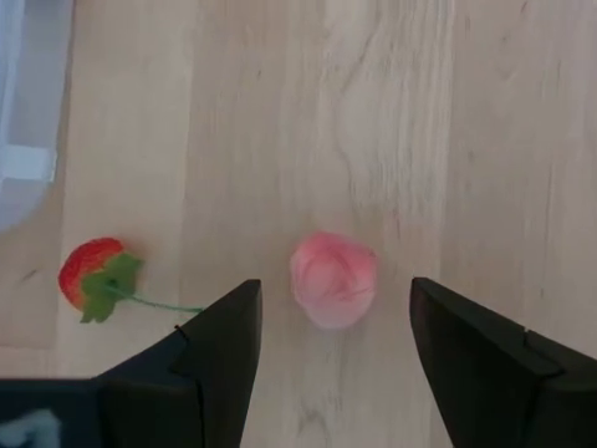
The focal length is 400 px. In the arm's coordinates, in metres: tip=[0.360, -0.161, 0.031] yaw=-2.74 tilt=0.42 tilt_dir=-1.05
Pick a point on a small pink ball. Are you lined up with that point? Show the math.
Small pink ball: pixel (333, 276)
Going straight down, the gripper lands at: (331, 290)
Gap right in the image: about 0.001 m
Gap up in the image: about 0.004 m
Image right, in the arm's axes = (cos(yaw), sin(yaw)) = (cos(-2.74), sin(-2.74)) = (-0.920, -0.391)
Image up, in the arm's axes = (-sin(yaw), cos(yaw)) = (0.391, -0.920)
Move = gap right * image right + gap up * image up = 0.001 * (-0.920, -0.391) + 0.004 * (0.391, -0.920) = (0.001, -0.004) m
Goal = tip + move = (0.360, -0.161) + (0.001, -0.004) = (0.361, -0.165) m
Length of the move = sqrt(0.001^2 + (-0.004)^2) = 0.004 m
Lined up (within 0.02 m)? 0.004 < 0.02, so yes
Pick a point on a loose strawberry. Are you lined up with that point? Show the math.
Loose strawberry: pixel (96, 276)
Going straight down, the gripper lands at: (331, 290)
Gap right in the image: about -0.077 m
Gap up in the image: about 0.003 m
Image right, in the arm's axes = (cos(yaw), sin(yaw)) = (cos(-2.74), sin(-2.74)) = (-0.920, -0.391)
Image up, in the arm's axes = (-sin(yaw), cos(yaw)) = (0.391, -0.920)
Move = gap right * image right + gap up * image up = -0.077 * (-0.920, -0.391) + 0.003 * (0.391, -0.920) = (0.072, 0.027) m
Goal = tip + move = (0.360, -0.161) + (0.072, 0.027) = (0.432, -0.134) m
Length of the move = sqrt(0.072^2 + 0.027^2) = 0.077 m
Lined up (within 0.02 m)? 0.077 >= 0.02, so no
